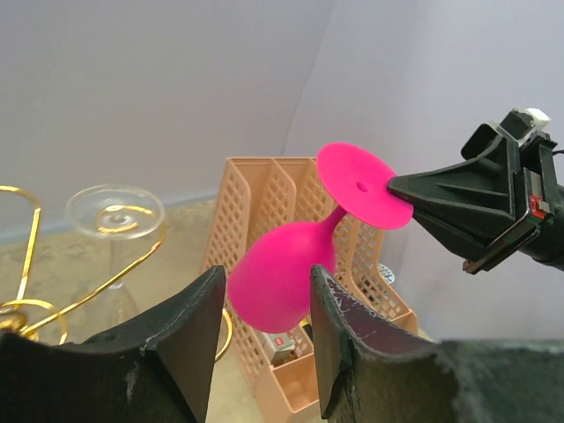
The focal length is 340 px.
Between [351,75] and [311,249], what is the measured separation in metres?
0.668

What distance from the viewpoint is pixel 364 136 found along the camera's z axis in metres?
0.818

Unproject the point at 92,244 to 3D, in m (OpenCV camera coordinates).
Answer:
(-0.374, 0.058, 0.657)

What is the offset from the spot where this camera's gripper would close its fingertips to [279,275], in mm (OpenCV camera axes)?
(3, 22, 116)

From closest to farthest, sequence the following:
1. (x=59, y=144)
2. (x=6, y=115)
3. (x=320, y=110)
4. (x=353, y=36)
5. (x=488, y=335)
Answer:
(x=6, y=115), (x=59, y=144), (x=488, y=335), (x=353, y=36), (x=320, y=110)

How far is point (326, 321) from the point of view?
0.093 m

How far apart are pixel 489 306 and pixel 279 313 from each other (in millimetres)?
604

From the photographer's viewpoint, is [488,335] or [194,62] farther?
[488,335]

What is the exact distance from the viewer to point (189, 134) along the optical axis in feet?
2.490

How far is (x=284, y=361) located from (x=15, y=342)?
1.921 feet

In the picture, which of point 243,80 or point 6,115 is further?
point 243,80

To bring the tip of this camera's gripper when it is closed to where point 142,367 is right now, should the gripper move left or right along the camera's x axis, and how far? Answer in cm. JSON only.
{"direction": "left", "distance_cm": 1.7}

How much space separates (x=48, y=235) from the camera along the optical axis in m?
0.640

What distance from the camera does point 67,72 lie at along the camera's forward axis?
0.532m

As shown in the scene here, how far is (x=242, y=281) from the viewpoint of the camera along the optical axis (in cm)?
29.3

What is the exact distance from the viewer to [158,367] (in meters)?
0.065

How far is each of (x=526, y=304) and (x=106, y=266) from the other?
796 mm

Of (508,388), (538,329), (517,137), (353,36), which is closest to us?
(508,388)

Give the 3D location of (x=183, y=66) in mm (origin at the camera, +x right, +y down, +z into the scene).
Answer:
(-196, -283, 650)

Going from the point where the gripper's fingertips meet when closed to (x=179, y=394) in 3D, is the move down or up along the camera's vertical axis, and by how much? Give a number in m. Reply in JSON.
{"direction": "down", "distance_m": 0.017}

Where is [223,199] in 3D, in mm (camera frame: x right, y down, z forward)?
(-101, -24, 551)

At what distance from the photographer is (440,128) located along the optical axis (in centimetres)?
69.4

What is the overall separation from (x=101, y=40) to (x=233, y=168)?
11.66 inches

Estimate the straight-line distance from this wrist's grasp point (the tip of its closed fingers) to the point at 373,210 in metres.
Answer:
0.094

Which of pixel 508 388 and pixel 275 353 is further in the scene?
pixel 275 353

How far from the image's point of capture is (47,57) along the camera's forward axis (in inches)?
19.80

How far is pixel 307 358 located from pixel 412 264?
1.304ft
